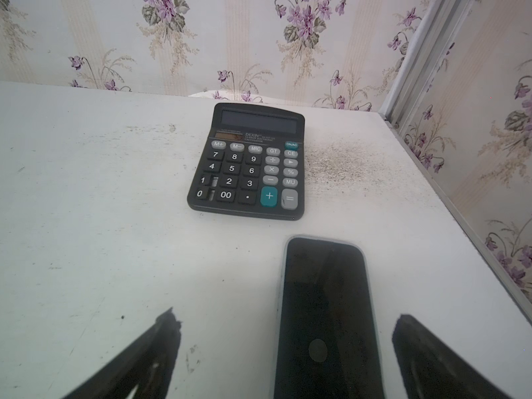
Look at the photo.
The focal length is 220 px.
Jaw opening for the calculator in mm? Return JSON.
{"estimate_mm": 119}

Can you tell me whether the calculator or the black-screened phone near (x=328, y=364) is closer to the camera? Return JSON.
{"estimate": "black-screened phone"}

